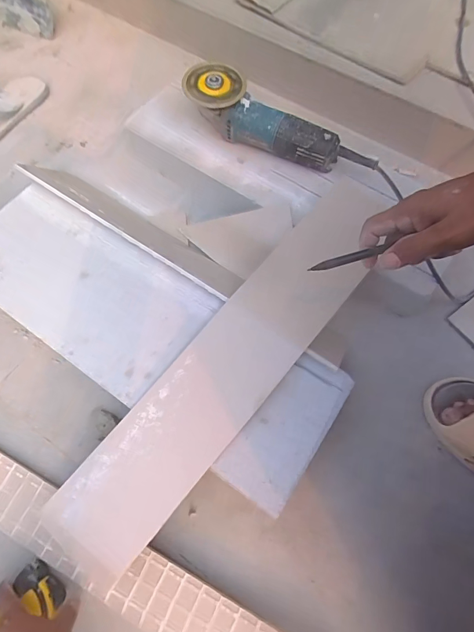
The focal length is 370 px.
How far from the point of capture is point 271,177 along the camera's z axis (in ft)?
2.015

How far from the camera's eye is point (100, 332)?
0.507 m

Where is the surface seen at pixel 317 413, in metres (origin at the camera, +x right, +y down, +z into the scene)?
(0.103, 0.125, 0.470)

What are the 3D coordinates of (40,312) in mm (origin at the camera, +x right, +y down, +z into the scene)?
(-276, -5, 514)

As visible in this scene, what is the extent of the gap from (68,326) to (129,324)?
8.4cm

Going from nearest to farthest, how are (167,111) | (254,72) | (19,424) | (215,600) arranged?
(215,600), (19,424), (167,111), (254,72)

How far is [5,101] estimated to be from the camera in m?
0.759

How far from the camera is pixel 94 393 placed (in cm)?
54.1

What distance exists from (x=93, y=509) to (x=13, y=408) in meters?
0.220

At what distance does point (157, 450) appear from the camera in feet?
1.460

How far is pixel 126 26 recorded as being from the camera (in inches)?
33.30

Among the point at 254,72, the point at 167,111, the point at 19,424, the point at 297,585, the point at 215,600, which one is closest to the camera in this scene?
the point at 215,600

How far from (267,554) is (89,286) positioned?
1.458 ft

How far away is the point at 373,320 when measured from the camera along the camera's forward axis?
627 millimetres

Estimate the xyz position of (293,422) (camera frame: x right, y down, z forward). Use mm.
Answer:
(72, 136, 464)

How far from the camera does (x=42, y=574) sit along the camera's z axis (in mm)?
444

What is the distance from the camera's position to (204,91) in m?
0.571

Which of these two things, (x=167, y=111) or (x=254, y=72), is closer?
(x=167, y=111)

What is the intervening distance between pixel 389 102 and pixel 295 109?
0.197m

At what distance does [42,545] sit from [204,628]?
8.66 inches

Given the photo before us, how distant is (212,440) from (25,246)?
15.85 inches

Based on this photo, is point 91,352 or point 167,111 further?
point 167,111

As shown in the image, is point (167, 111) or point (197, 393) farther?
point (167, 111)
